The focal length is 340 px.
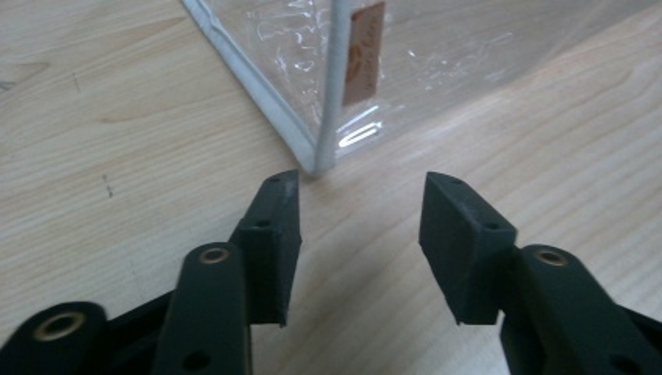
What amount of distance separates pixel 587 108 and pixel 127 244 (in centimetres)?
21.1

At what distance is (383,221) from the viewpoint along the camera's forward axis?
0.442 feet

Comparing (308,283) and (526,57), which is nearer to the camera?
(308,283)

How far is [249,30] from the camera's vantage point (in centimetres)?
18.5

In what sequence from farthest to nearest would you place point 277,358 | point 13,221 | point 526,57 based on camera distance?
point 526,57 > point 13,221 > point 277,358

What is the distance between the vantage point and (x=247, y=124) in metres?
0.157

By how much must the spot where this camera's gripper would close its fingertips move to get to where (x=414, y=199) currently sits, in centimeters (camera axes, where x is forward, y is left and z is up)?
(2.5, -2.4, 0.3)

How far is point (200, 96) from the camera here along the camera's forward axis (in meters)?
0.165

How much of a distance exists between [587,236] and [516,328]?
9.0cm

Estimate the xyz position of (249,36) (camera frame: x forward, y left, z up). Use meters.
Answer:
(0.182, 0.044, 0.082)

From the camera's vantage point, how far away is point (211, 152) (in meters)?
0.150

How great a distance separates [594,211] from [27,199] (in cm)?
23.4

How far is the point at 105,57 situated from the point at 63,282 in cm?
11.9

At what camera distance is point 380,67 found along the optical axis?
0.562 ft

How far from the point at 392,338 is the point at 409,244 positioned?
0.113ft

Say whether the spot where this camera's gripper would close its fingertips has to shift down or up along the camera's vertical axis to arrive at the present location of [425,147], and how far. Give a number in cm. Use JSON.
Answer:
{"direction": "up", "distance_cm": 2.5}

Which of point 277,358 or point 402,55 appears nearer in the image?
point 277,358

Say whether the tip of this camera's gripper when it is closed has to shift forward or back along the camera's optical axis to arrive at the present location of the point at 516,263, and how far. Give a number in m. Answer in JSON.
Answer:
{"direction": "back", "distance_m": 0.044}

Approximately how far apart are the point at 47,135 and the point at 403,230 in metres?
0.167

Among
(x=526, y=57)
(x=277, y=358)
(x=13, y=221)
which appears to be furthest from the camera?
(x=526, y=57)

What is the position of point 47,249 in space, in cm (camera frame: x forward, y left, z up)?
(13.1, 11.1, -2.4)

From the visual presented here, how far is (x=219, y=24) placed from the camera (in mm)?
185

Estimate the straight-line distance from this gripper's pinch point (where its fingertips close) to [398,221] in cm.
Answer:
2.8

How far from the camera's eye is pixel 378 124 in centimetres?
15.6

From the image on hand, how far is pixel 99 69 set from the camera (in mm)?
174

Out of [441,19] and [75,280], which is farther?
[441,19]

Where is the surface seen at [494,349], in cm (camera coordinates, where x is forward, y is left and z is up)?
(11.4, -5.5, -5.4)
